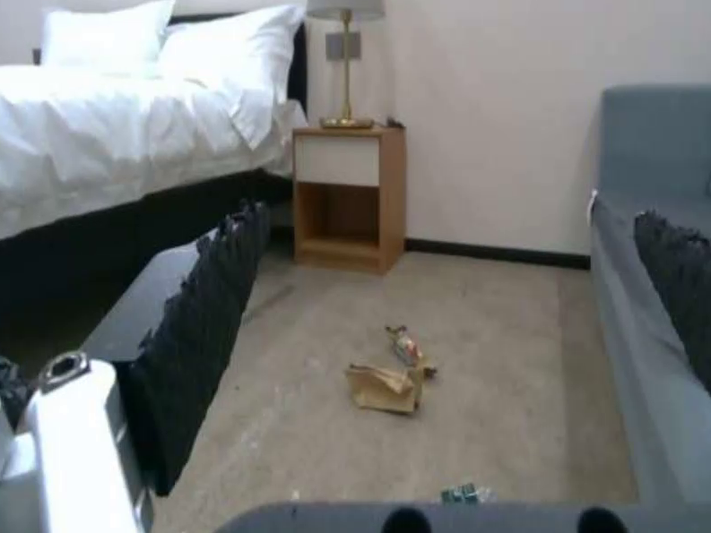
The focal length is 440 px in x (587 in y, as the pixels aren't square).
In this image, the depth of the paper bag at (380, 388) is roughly 101.1 cm.
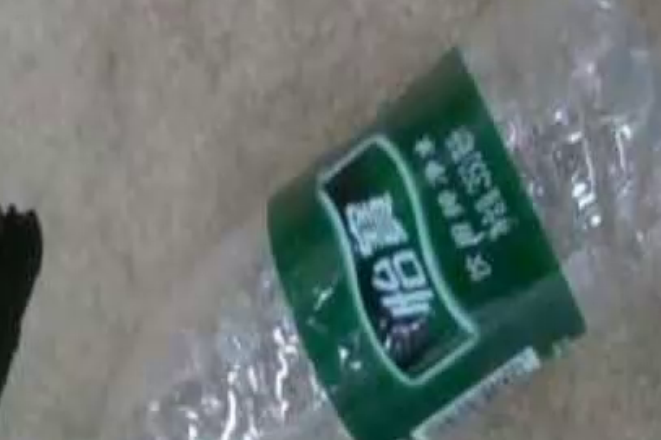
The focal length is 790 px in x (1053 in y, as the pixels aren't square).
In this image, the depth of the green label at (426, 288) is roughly 17.4 cm.
